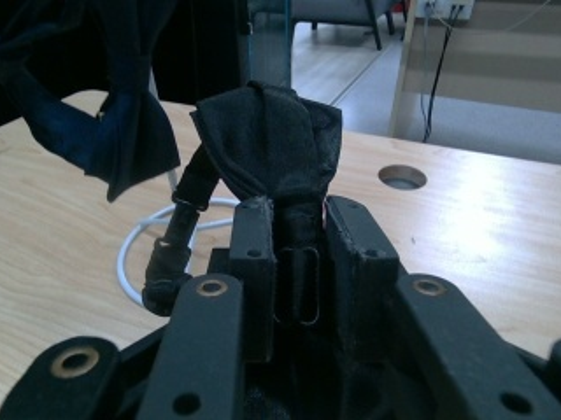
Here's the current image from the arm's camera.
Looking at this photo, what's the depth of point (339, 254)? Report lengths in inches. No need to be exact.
Roughly 3 in.
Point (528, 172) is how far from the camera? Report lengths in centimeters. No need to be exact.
Roughly 41 cm.
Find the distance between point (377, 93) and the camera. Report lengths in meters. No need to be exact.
Roughly 2.23 m.
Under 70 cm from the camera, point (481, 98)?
No.
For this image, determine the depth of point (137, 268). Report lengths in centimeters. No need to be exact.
Roughly 31 cm.
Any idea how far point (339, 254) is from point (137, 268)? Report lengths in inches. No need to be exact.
Roughly 10 in.
